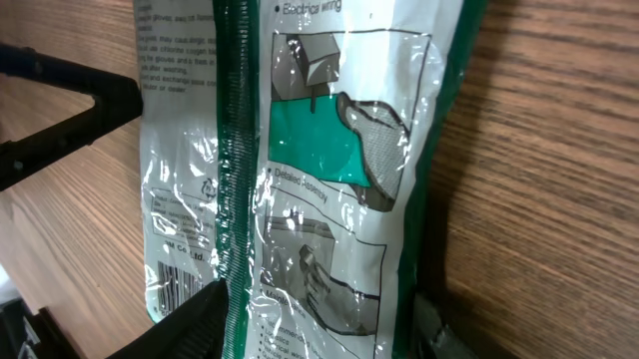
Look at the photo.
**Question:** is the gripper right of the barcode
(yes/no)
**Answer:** yes

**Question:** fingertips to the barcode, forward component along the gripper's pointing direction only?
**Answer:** 1.6 inches

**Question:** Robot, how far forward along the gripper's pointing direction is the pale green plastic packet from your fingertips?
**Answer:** 0.4 inches

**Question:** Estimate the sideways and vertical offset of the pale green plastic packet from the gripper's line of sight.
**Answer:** right 0.2 inches, up 2.5 inches

